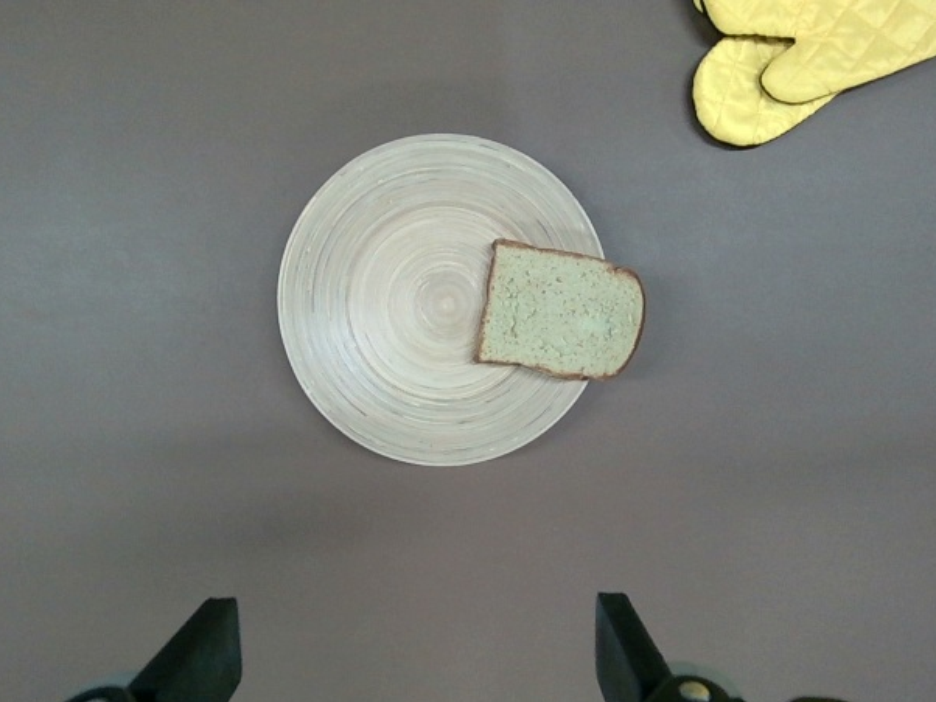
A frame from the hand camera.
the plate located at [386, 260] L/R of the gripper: left
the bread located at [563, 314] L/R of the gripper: right
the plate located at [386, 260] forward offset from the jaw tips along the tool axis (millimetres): 418
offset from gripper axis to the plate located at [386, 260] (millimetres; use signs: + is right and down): [-59, -139]
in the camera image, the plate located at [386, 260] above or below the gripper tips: above
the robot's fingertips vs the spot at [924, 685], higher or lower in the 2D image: higher
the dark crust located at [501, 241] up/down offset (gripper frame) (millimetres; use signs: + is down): -154
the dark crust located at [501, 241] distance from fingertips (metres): 0.431
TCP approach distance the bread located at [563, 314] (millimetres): 382
